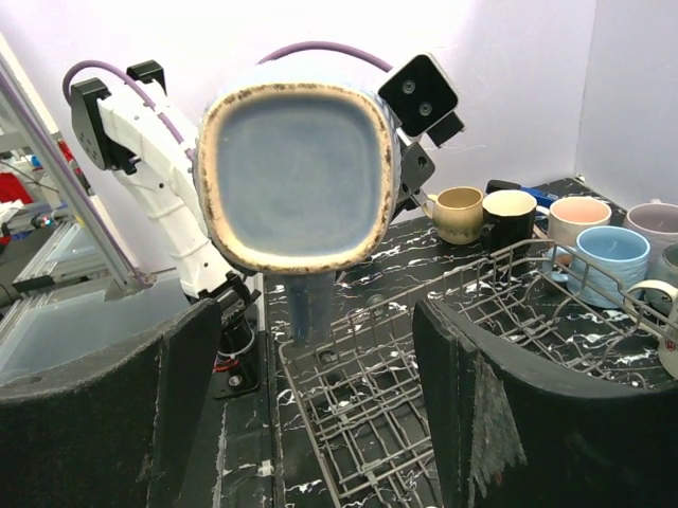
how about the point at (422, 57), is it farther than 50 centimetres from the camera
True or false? false
